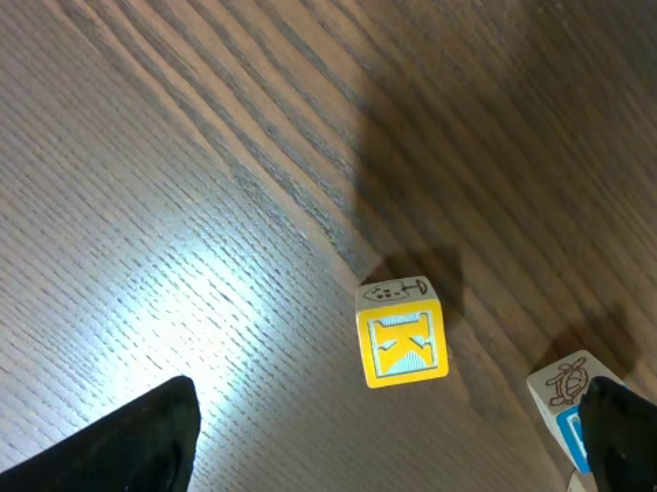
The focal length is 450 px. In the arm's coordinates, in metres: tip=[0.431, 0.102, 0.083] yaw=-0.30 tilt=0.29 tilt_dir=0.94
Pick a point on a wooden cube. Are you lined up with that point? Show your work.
Wooden cube: at (400, 320)
Spot straight below the gripper: (367, 313)
Error right in the image ≈ 0.011 m
Error up in the image ≈ -0.003 m
Image right, in the arm's axes = (cos(yaw), sin(yaw)) = (cos(-0.30), sin(-0.30)) = (0.955, -0.296)
Image up, in the arm's axes = (-sin(yaw), cos(yaw)) = (0.296, 0.955)
Move = error right * image right + error up * image up = 0.011 * (0.955, -0.296) + (-0.003) * (0.296, 0.955) = (0.010, -0.006) m
Goal = tip + move = (0.431, 0.102) + (0.010, -0.006) = (0.441, 0.096) m
Distance to move = sqrt(0.010^2 + (-0.006)^2) = 0.012 m
Lined up (within 0.02 m)? 0.012 < 0.02, so yes
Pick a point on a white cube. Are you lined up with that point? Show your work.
White cube: at (557, 383)
Spot straight below the gripper: (367, 313)
Error right in the image ≈ 0.080 m
Error up in the image ≈ -0.037 m
Image right, in the arm's axes = (cos(yaw), sin(yaw)) = (cos(-0.30), sin(-0.30)) = (0.955, -0.296)
Image up, in the arm's axes = (-sin(yaw), cos(yaw)) = (0.296, 0.955)
Move = error right * image right + error up * image up = 0.080 * (0.955, -0.296) + (-0.037) * (0.296, 0.955) = (0.065, -0.059) m
Goal = tip + move = (0.431, 0.102) + (0.065, -0.059) = (0.496, 0.043) m
Distance to move = sqrt(0.065^2 + (-0.059)^2) = 0.088 m
Lined up (within 0.02 m)? 0.088 >= 0.02, so no
